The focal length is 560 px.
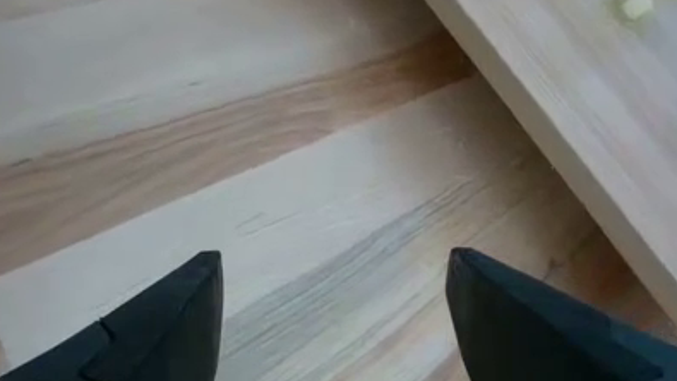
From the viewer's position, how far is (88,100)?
0.189 meters

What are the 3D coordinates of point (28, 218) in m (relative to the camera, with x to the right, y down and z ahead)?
(-0.096, 0.009, 0.162)

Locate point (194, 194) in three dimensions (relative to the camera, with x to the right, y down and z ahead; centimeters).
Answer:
(-5.1, 0.2, 19.2)

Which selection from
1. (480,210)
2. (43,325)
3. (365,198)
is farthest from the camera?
(480,210)

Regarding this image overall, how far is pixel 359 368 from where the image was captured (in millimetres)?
194

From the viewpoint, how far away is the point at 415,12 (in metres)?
0.297

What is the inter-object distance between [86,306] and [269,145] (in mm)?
91

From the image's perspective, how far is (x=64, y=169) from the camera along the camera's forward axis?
0.174 meters

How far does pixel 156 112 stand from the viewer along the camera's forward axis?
7.85 inches

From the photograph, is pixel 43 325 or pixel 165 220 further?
pixel 165 220

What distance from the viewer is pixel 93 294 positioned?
0.162m

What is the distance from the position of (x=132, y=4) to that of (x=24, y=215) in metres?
0.099

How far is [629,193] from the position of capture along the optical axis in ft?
0.762

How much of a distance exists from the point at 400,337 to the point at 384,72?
0.124 m

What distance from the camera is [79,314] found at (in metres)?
0.158

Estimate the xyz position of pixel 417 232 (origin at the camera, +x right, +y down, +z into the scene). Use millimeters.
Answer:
(32, 17, 232)

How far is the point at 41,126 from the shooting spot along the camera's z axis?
177 mm

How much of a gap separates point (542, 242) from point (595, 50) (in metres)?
0.094

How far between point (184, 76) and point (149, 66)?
1.4 cm

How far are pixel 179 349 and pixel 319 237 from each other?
136 mm

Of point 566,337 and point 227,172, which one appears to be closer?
point 566,337

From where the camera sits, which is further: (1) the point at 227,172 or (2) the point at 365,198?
(2) the point at 365,198

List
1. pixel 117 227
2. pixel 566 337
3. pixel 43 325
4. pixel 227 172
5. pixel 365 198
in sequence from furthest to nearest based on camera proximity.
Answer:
pixel 365 198 → pixel 227 172 → pixel 117 227 → pixel 43 325 → pixel 566 337
